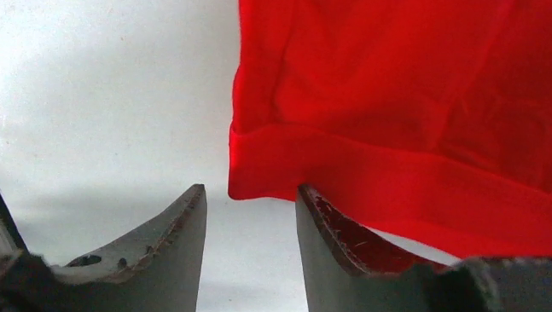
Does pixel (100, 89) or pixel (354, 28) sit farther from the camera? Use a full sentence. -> Of pixel (100, 89) and pixel (354, 28), the more remote from the camera is pixel (100, 89).
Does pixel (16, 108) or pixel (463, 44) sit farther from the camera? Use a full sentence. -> Of pixel (16, 108) and pixel (463, 44), the more remote from the camera is pixel (16, 108).
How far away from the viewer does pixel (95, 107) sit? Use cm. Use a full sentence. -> Along the camera's viewing axis, pixel (95, 107) is 15.5 centimetres out.
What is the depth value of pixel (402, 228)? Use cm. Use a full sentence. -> Pixel (402, 228) has a depth from the camera of 15.8 centimetres.
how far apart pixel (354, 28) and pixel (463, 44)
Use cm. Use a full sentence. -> Pixel (354, 28) and pixel (463, 44) are 3.6 centimetres apart.
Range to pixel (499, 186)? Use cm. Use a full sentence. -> The depth of pixel (499, 186) is 14.3 centimetres.
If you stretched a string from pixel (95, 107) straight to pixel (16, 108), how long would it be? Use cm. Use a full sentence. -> The segment joining pixel (95, 107) and pixel (16, 108) has a length of 4.1 centimetres.
